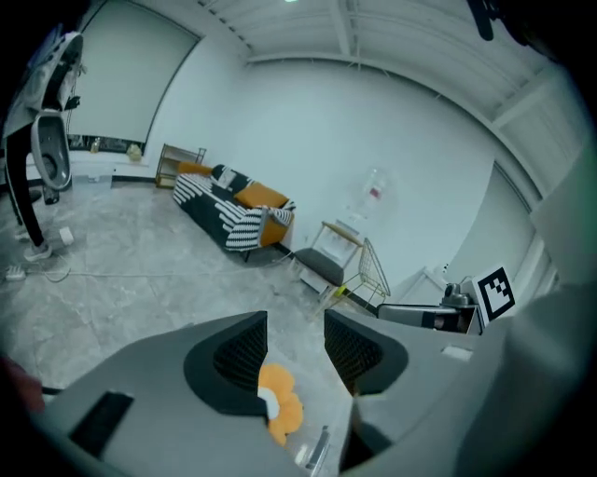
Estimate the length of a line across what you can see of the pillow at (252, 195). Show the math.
Actual span ≈ 55.8 cm
Edges: (235, 195), (282, 195)
Span in the image = 282 - 235 = 47 px
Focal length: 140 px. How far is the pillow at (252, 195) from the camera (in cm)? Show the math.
Distance = focal length × actual span / span in the image = 140 × 55.8 / 47 = 166.2 cm
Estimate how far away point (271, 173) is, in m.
1.725
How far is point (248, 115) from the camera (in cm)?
170.4
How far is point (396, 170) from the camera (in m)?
1.196
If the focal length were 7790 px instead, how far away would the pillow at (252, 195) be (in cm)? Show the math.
Distance = focal length × actual span / span in the image = 7790 × 55.8 / 47 = 9248.6 cm
